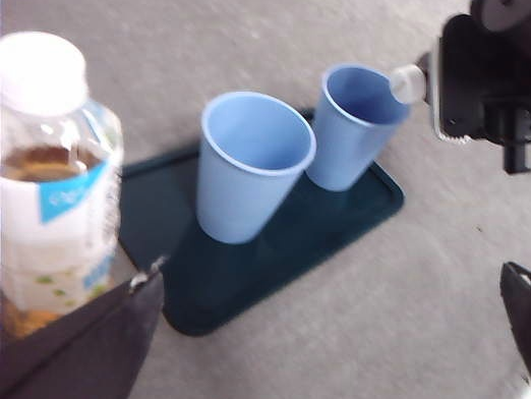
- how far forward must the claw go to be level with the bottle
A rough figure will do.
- about 8 cm
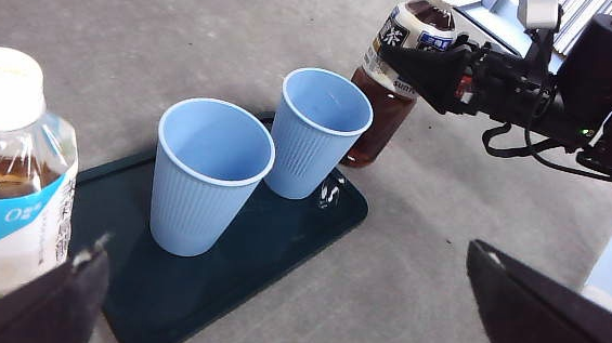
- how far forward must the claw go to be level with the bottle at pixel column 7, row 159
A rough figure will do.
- about 7 cm
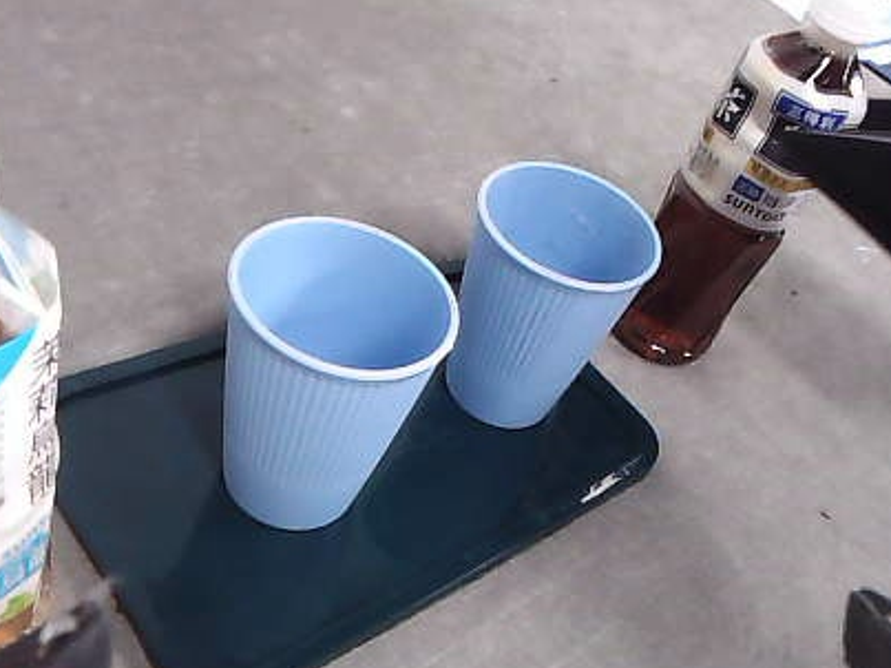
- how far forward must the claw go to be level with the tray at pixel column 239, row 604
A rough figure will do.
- about 23 cm
